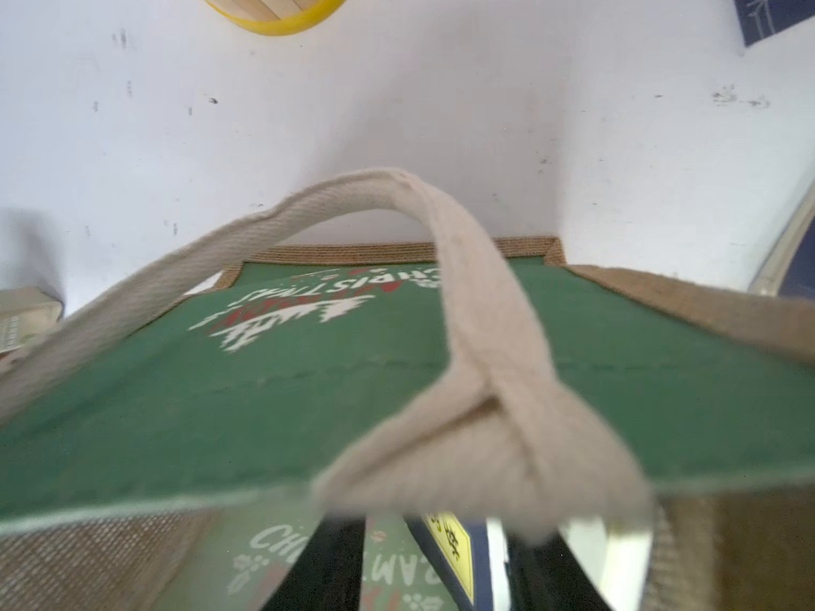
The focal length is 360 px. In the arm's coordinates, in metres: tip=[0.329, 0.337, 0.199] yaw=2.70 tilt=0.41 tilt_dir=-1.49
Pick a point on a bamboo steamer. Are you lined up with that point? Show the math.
Bamboo steamer: at (274, 1)
Where the gripper would land: (488, 329)
Error right in the image ≈ -0.147 m
Error up in the image ≈ 0.212 m
Image right, in the arm's axes = (cos(yaw), sin(yaw)) = (cos(2.70), sin(2.70)) = (-0.904, 0.427)
Image up, in the arm's axes = (-sin(yaw), cos(yaw)) = (-0.427, -0.904)
Move = error right * image right + error up * image up = -0.147 * (-0.904, 0.427) + 0.212 * (-0.427, -0.904) = (0.042, -0.254) m
Goal = tip + move = (0.329, 0.337) + (0.042, -0.254) = (0.371, 0.083) m
Length of the move = sqrt(0.042^2 + (-0.254)^2) = 0.257 m
Lined up (within 0.02 m)? 0.257 >= 0.02, so no
